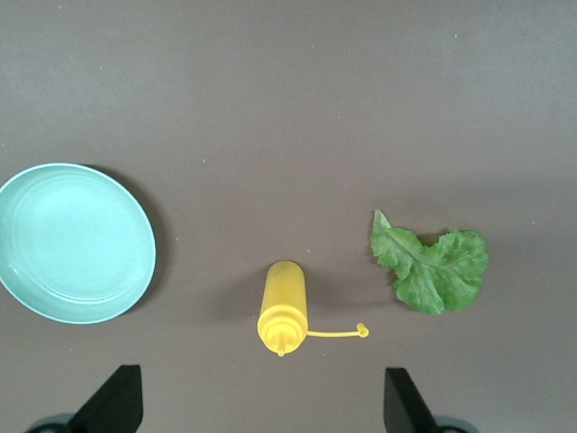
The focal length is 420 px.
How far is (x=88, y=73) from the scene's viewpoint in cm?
46.7

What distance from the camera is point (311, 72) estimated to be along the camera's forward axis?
46.6 centimetres

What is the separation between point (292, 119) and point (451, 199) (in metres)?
0.21

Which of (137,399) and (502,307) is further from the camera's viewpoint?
(502,307)

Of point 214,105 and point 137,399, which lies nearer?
point 137,399

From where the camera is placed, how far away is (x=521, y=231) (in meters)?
0.51

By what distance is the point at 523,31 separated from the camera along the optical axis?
1.497ft

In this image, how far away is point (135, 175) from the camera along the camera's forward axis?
1.618ft

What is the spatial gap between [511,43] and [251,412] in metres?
0.56

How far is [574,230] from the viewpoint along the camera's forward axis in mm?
508

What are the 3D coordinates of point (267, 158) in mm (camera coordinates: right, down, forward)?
(-24, -67, 488)

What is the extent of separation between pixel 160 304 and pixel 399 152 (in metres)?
0.35

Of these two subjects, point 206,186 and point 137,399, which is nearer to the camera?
point 137,399

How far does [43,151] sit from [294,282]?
33.1 centimetres

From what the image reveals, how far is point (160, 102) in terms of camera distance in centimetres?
47.4

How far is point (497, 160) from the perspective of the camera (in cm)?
48.9

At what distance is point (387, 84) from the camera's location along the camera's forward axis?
469 millimetres

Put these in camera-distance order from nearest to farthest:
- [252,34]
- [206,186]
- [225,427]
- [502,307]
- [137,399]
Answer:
[137,399] < [252,34] < [206,186] < [502,307] < [225,427]

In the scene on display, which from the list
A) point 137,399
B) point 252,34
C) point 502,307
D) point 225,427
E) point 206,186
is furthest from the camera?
point 225,427

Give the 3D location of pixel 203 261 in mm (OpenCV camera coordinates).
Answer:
(-106, 56, 518)

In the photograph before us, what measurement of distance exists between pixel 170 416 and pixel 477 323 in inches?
17.23

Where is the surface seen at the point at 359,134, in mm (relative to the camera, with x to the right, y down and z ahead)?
(83, -95, 482)

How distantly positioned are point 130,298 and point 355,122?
0.34 metres
